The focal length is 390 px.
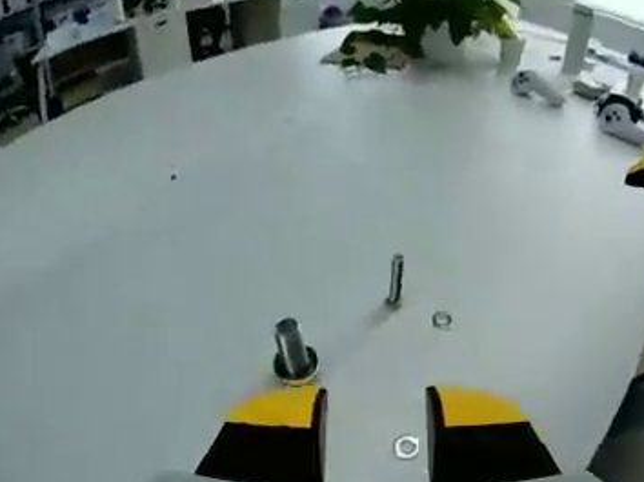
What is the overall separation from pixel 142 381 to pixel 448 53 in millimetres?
952

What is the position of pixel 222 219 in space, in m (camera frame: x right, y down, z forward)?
(-0.120, -0.025, 0.455)

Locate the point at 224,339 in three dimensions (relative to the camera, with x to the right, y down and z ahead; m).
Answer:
(-0.088, 0.088, 0.330)

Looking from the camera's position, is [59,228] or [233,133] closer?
[59,228]

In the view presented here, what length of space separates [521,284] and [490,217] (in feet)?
0.36

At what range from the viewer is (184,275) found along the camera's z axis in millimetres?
389

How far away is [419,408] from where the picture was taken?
26.8 centimetres

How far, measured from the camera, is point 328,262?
391mm

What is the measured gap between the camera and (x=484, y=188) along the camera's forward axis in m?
0.47

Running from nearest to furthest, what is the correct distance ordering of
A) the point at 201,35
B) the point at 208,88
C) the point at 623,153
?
the point at 623,153
the point at 208,88
the point at 201,35

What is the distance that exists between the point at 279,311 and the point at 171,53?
294.1cm

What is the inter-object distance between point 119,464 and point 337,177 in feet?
1.38

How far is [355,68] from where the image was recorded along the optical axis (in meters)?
0.86

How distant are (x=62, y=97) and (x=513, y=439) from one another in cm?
451.5

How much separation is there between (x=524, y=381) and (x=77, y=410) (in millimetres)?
390

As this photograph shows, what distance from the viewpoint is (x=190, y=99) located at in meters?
0.79

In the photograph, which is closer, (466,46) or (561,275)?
(561,275)

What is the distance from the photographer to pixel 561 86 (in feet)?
2.62

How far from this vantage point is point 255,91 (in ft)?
2.54

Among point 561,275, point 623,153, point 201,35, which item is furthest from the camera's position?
point 201,35

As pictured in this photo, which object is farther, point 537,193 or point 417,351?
point 537,193

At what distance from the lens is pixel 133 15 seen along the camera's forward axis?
2580mm

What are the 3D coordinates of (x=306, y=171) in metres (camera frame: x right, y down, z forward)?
(-0.022, -0.094, 0.520)
